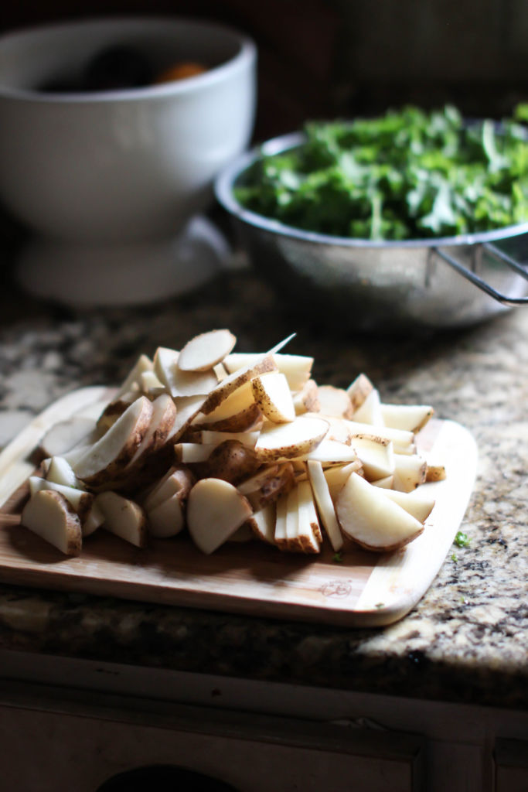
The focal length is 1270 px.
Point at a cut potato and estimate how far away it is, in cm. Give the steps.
Position in the image: (325, 503)
Edges: (311, 460), (338, 550)
Apparent size = sqrt((338 - 311)**2 + (550 - 460)**2) = 94 px
Physical size ~ 5.7 cm
Distance = focal length * physical size / apparent size = 1270 * 5.7 / 94 = 77.0 cm
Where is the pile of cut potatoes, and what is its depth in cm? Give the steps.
Position in the image: (233, 459)
Edges: (43, 459), (439, 465)
Apparent size = sqrt((439 - 43)**2 + (465 - 459)**2) = 396 px
Physical size ~ 24.8 cm
Distance = focal length * physical size / apparent size = 1270 * 24.8 / 396 = 79.5 cm
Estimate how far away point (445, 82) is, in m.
1.283
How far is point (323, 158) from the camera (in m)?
1.105
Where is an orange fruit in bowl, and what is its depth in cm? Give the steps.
Position in the image: (180, 71)
Edges: (154, 80), (204, 66)
Apparent size = sqrt((204 - 154)**2 + (80 - 66)**2) = 52 px
Physical size ~ 4.6 cm
Distance = focal length * physical size / apparent size = 1270 * 4.6 / 52 = 112.3 cm
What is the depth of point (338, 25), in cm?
125.3
